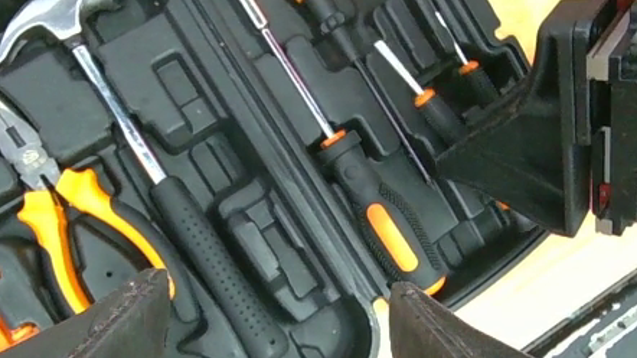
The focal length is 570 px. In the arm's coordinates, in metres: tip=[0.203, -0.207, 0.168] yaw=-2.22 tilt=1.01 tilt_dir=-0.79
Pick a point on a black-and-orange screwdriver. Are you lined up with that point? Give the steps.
Black-and-orange screwdriver: at (397, 238)
Going straight down, the gripper lands at: (218, 285)
Error right in the picture ≈ 0.088 m
Error up in the picture ≈ 0.027 m
Picture right, in the arm's axes = (cos(yaw), sin(yaw)) = (cos(-2.22), sin(-2.22)) = (-0.605, -0.797)
Picture up, in the arm's axes = (-sin(yaw), cos(yaw)) = (0.797, -0.605)
Move = error right · picture right + error up · picture up = 0.088 · (-0.605, -0.797) + 0.027 · (0.797, -0.605) = (-0.032, -0.086) m
Goal = tip + move = (0.203, -0.207) + (-0.032, -0.086) = (0.171, -0.293) m
Distance to move = √((-0.032)² + (-0.086)²) = 0.092 m
Lined up (within 0.02 m)? 0.092 ≥ 0.02, so no
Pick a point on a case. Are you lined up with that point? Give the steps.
Case: at (211, 98)
Going straight down, the gripper lands at: (218, 285)
Error right in the picture ≈ -0.009 m
Error up in the picture ≈ 0.093 m
Picture right, in the arm's axes = (cos(yaw), sin(yaw)) = (cos(-2.22), sin(-2.22)) = (-0.605, -0.797)
Picture up, in the arm's axes = (-sin(yaw), cos(yaw)) = (0.797, -0.605)
Move = error right · picture right + error up · picture up = -0.009 · (-0.605, -0.797) + 0.093 · (0.797, -0.605) = (0.080, -0.049) m
Goal = tip + move = (0.203, -0.207) + (0.080, -0.049) = (0.283, -0.256) m
Distance to move = √(0.080² + (-0.049)²) = 0.094 m
Lined up (within 0.02 m)? 0.094 ≥ 0.02, so no
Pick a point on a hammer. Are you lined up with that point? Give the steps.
Hammer: at (61, 7)
Going straight down, the gripper lands at: (218, 285)
Error right in the picture ≈ -0.083 m
Error up in the picture ≈ 0.129 m
Picture right, in the arm's axes = (cos(yaw), sin(yaw)) = (cos(-2.22), sin(-2.22)) = (-0.605, -0.797)
Picture up, in the arm's axes = (-sin(yaw), cos(yaw)) = (0.797, -0.605)
Move = error right · picture right + error up · picture up = -0.083 · (-0.605, -0.797) + 0.129 · (0.797, -0.605) = (0.153, -0.012) m
Goal = tip + move = (0.203, -0.207) + (0.153, -0.012) = (0.356, -0.219) m
Distance to move = √(0.153² + (-0.012)²) = 0.153 m
Lined up (within 0.02 m)? 0.153 ≥ 0.02, so no
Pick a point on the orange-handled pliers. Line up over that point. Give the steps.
Orange-handled pliers: at (19, 142)
Going straight down, the gripper lands at: (218, 285)
Error right in the picture ≈ -0.097 m
Error up in the picture ≈ 0.063 m
Picture right, in the arm's axes = (cos(yaw), sin(yaw)) = (cos(-2.22), sin(-2.22)) = (-0.605, -0.797)
Picture up, in the arm's axes = (-sin(yaw), cos(yaw)) = (0.797, -0.605)
Move = error right · picture right + error up · picture up = -0.097 · (-0.605, -0.797) + 0.063 · (0.797, -0.605) = (0.109, 0.039) m
Goal = tip + move = (0.203, -0.207) + (0.109, 0.039) = (0.312, -0.168) m
Distance to move = √(0.109² + 0.039²) = 0.116 m
Lined up before moving (within 0.02 m)? 0.116 ≥ 0.02, so no
